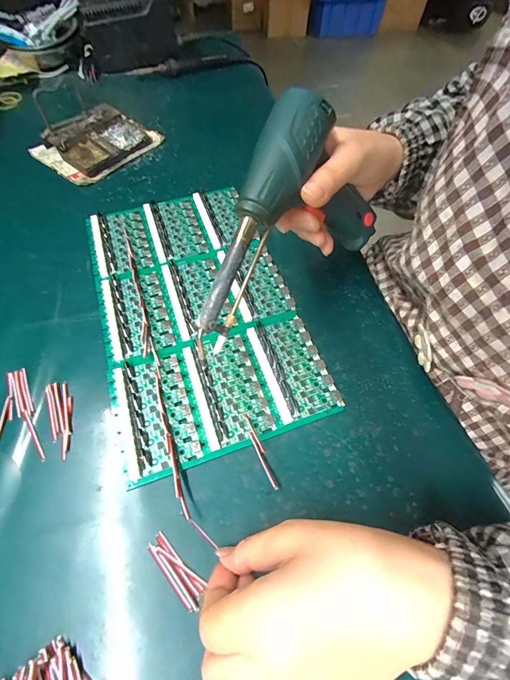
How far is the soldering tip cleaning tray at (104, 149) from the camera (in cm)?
45.8
